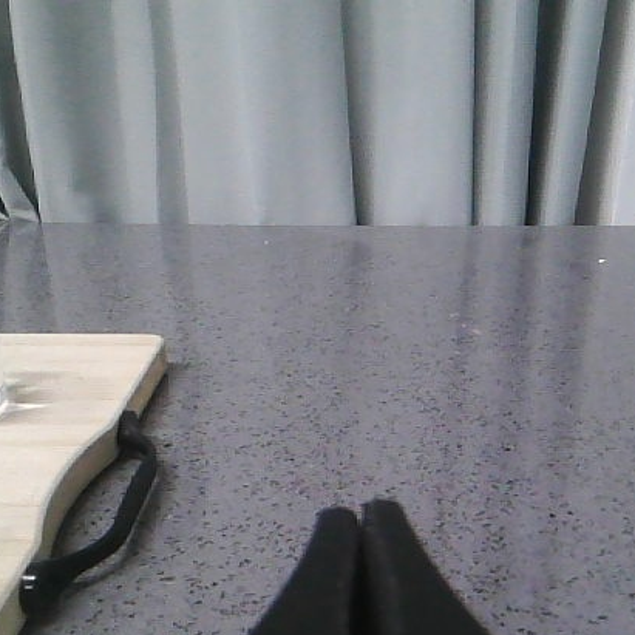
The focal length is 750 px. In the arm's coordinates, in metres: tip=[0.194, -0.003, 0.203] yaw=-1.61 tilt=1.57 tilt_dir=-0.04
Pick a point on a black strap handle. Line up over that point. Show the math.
Black strap handle: pixel (125, 524)
Where the gripper would land: below the picture
Gap right in the picture: about -0.085 m
Gap up in the picture: about 0.127 m
Picture right, in the arm's axes = (cos(yaw), sin(yaw)) = (cos(-1.61), sin(-1.61)) = (-0.039, -0.999)
Picture up, in the arm's axes = (-sin(yaw), cos(yaw)) = (0.999, -0.039)
Move = gap right * picture right + gap up * picture up = -0.085 * (-0.039, -0.999) + 0.127 * (0.999, -0.039) = (0.130, 0.080) m
Target = tip + move = (0.194, -0.003) + (0.130, 0.080) = (0.324, 0.077) m
Distance to move = sqrt(0.130^2 + 0.080^2) = 0.153 m
Lined up to begin with (within 0.02 m)? 0.153 >= 0.02, so no
